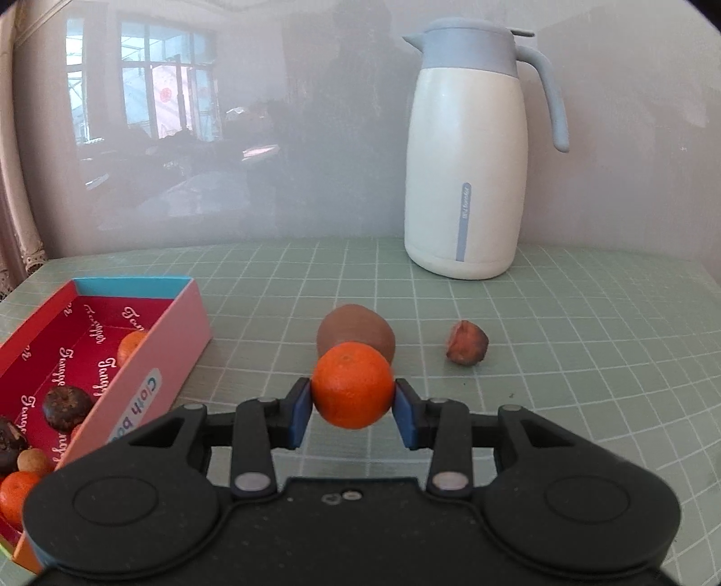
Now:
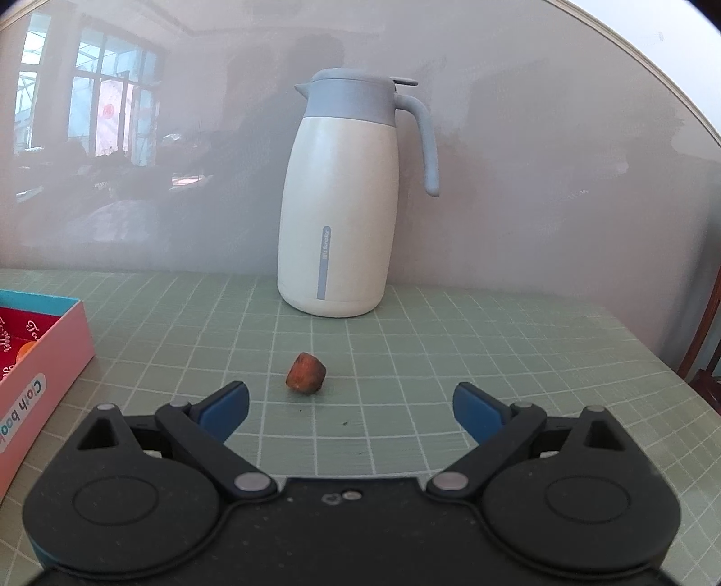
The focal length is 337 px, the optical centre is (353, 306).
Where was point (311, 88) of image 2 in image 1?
[426, 38]
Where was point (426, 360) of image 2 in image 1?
[570, 324]
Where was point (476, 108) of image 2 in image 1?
[580, 60]
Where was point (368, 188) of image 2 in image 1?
[503, 142]
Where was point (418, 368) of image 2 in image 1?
[565, 333]
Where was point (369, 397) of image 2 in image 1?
[527, 365]
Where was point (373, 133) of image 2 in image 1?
[501, 84]
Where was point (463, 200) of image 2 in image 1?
[578, 155]
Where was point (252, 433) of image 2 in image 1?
hidden
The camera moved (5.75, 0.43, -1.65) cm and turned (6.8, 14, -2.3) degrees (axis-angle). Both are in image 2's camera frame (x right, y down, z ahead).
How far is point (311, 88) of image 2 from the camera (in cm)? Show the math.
In image 1: (426, 38)
Lens distortion: too large to triangulate
Depth ≈ 28.9 cm
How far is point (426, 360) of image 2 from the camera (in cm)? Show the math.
In image 1: (570, 324)
Lens distortion: too large to triangulate
Depth ≈ 30.7 cm
